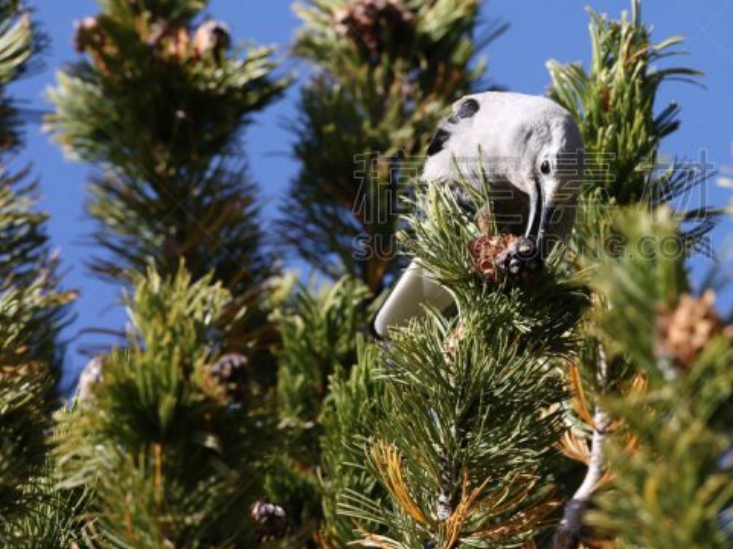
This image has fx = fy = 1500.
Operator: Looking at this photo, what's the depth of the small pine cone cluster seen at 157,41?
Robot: 1.53 m
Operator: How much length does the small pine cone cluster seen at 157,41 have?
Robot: 0.16 m
